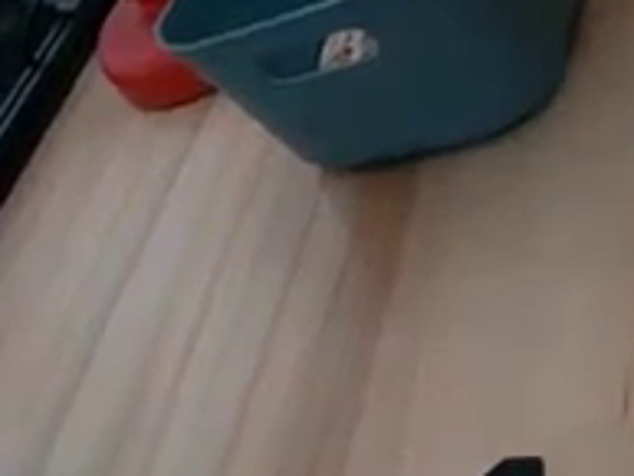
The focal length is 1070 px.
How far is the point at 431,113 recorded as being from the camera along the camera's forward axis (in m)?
0.386

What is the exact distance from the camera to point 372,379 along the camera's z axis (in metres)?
0.346

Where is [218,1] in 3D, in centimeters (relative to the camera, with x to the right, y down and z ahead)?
(-3.6, -9.3, 45.1)

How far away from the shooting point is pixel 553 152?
370mm

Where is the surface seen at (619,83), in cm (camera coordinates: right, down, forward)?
(10.9, -5.7, 37.7)

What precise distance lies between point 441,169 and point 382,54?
5.6 cm

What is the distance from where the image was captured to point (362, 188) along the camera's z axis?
425mm

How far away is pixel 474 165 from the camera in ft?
1.290

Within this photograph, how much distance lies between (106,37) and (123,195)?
12.3cm

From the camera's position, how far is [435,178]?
402 mm

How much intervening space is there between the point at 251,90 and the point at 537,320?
5.69 inches

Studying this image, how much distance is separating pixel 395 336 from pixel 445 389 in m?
0.034

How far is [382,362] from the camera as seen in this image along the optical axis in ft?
1.143

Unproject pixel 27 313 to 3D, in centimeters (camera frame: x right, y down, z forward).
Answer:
(-12.4, 3.5, 51.3)

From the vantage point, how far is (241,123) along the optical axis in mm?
522

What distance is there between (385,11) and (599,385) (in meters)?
0.142

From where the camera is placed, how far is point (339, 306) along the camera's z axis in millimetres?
382
